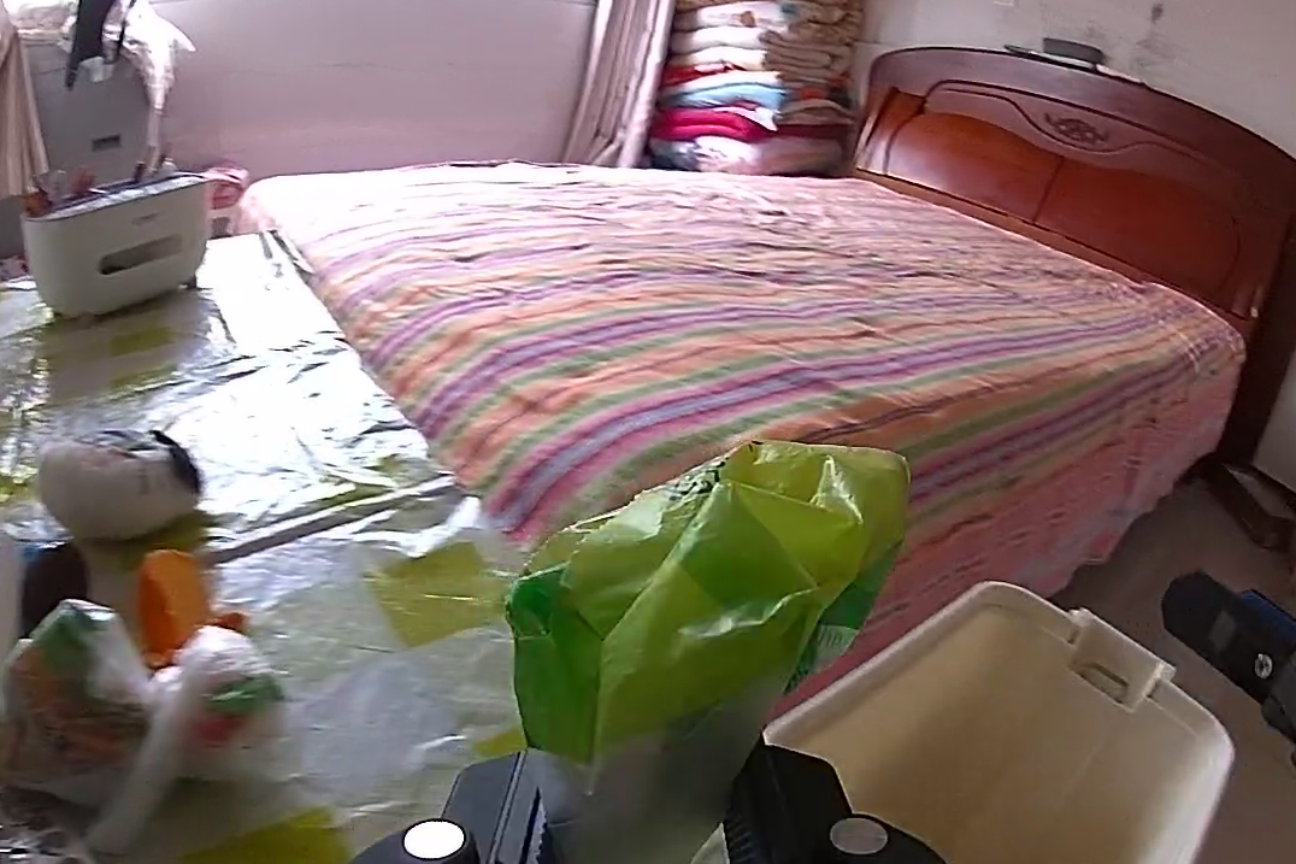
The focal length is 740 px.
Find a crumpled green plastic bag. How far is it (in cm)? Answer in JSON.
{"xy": [704, 606], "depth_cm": 8.1}
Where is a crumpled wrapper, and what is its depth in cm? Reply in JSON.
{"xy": [76, 705], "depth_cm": 17.4}
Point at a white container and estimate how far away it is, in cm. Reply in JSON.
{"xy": [115, 252], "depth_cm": 54.5}
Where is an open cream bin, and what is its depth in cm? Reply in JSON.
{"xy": [1031, 727], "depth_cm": 35.5}
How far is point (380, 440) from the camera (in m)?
0.43
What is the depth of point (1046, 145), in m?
1.87
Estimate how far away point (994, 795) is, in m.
0.37
